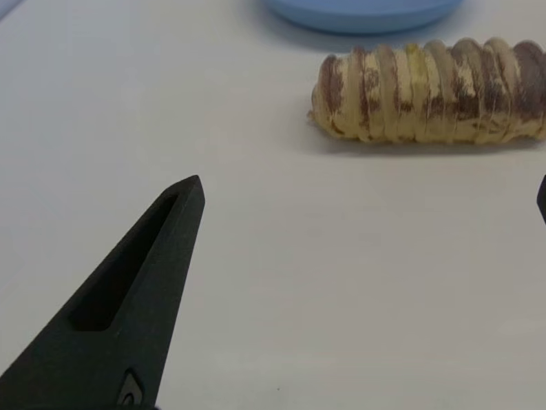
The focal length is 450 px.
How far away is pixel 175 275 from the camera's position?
102 millimetres

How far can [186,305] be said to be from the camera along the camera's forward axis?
7.80 inches

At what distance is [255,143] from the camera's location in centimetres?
26.9

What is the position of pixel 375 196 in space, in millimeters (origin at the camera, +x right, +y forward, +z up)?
(54, 228, 5)

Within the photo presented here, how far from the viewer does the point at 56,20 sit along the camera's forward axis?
16.41 inches

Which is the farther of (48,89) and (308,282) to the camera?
(48,89)

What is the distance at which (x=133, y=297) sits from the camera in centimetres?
8.2

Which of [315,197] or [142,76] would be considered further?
[142,76]

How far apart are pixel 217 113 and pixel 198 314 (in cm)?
14.6

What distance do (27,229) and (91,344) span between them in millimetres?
193

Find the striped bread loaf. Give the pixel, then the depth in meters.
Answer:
[443, 91], 0.228 meters

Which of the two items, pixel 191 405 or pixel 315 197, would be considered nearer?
pixel 191 405

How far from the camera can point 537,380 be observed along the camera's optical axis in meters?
0.15

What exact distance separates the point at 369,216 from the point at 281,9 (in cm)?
21.6

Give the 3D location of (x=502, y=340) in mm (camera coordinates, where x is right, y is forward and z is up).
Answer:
(92, 165, -54)

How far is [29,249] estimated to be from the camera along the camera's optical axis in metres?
0.23

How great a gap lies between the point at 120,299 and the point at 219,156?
18.3 centimetres

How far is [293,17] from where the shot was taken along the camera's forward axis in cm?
35.5
